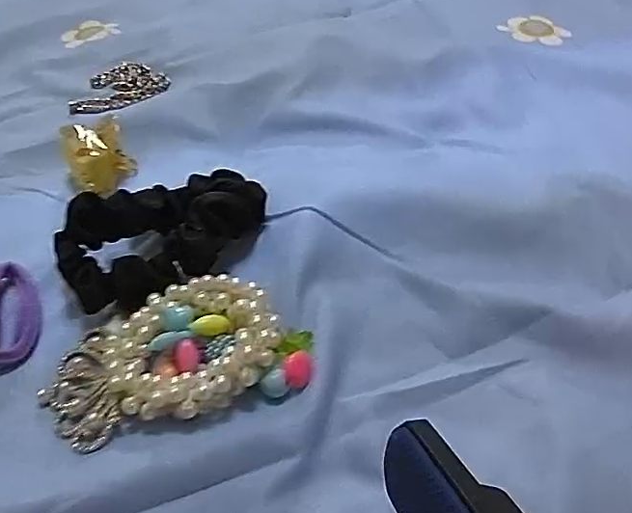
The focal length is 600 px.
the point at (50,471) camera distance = 6.9 inches
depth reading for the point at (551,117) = 11.9 inches
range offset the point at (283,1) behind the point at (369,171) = 6.2 inches
